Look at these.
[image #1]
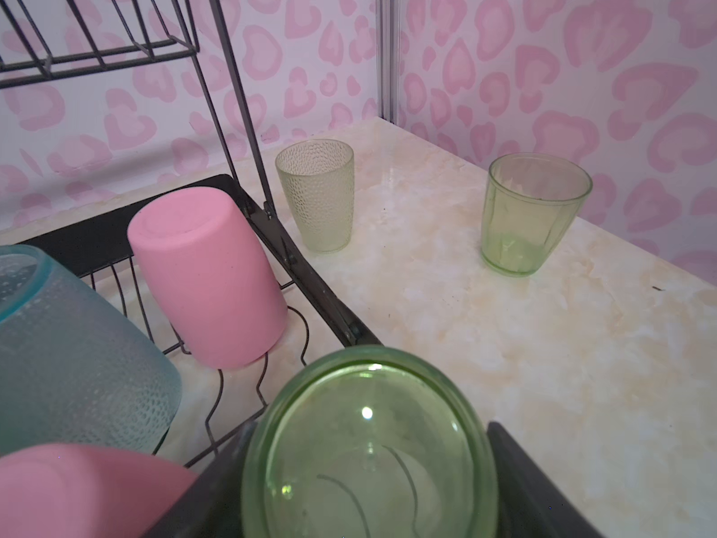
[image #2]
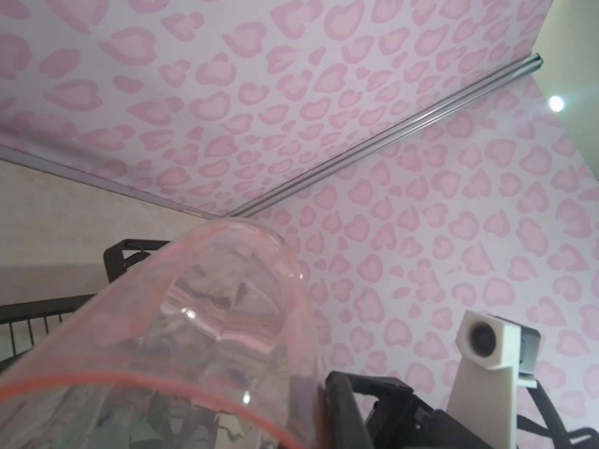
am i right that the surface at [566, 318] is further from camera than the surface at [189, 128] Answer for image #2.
yes
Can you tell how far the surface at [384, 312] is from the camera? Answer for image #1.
285 millimeters
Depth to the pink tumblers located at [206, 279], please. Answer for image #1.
178 millimeters
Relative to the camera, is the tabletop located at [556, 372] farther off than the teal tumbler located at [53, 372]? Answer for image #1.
yes
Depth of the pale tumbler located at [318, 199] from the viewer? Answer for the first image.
288 millimeters
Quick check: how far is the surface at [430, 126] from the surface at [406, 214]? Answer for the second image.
242 millimeters
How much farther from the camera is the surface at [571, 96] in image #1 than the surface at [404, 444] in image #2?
149 millimeters
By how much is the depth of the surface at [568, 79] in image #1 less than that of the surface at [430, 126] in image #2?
475 millimeters
